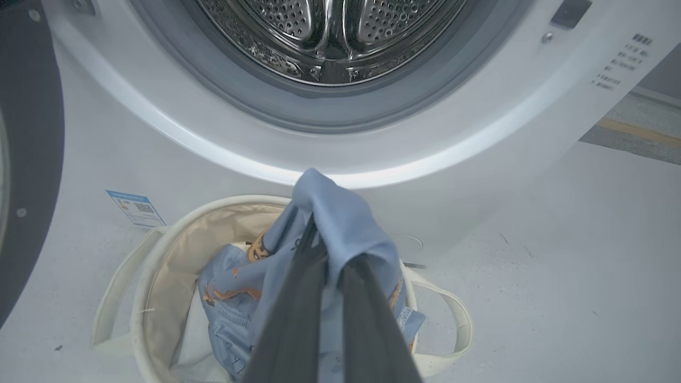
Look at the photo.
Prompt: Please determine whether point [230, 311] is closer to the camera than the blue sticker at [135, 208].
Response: yes

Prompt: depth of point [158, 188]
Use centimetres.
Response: Estimated at 36.9 centimetres.

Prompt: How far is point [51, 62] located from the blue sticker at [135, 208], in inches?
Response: Best guess: 11.1 inches.

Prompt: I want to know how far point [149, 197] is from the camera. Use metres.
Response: The camera is 0.388 metres from point [149, 197].

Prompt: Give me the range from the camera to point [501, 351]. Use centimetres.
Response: Somewhere near 48.5 centimetres.

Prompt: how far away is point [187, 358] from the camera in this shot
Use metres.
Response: I'd say 0.284 metres.

